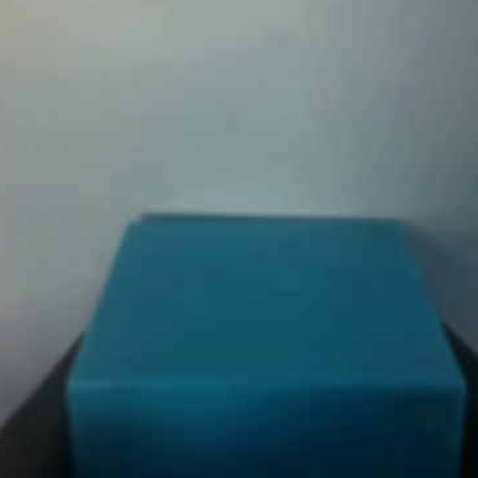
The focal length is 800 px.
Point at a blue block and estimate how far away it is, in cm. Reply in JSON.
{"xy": [265, 348], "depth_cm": 10.3}
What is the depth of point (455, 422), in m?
0.10
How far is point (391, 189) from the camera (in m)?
0.13
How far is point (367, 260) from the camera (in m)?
0.12
